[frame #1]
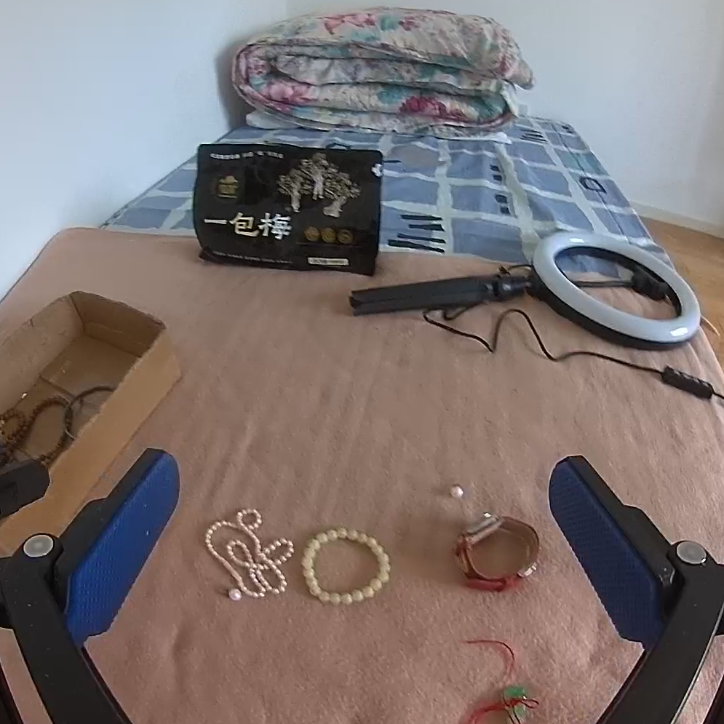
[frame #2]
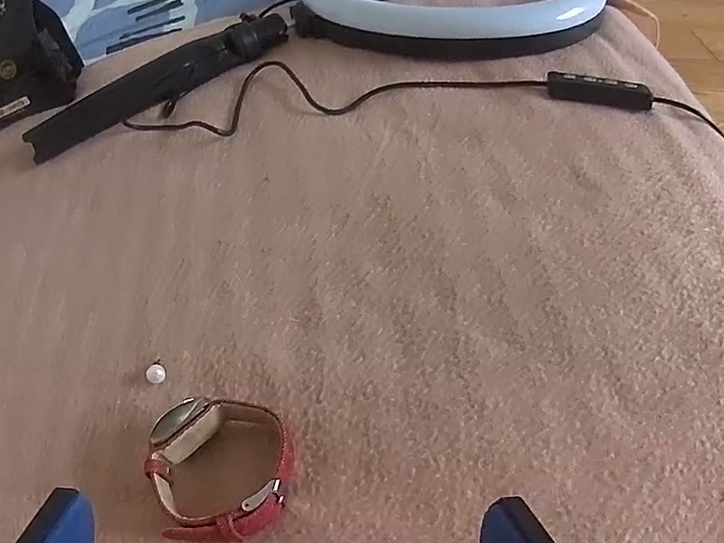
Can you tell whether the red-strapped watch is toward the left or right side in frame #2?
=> left
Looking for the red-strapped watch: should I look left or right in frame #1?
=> right
